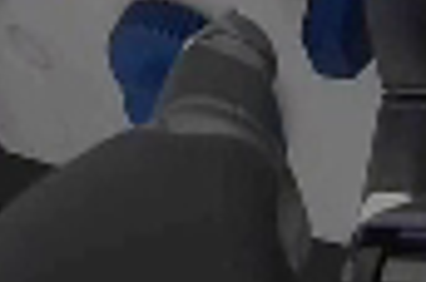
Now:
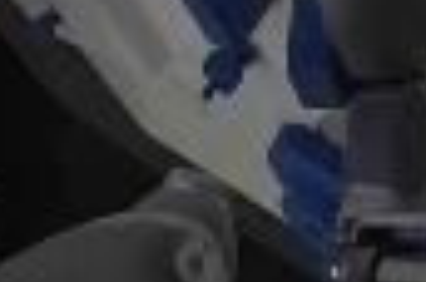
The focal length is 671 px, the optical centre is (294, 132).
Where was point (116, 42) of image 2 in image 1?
out of view
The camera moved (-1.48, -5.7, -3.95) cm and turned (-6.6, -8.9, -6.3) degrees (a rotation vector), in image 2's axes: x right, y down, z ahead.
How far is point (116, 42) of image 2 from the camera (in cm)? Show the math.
In image 1: out of view, so can't triangulate
Depth by eye ~ 28.7 cm
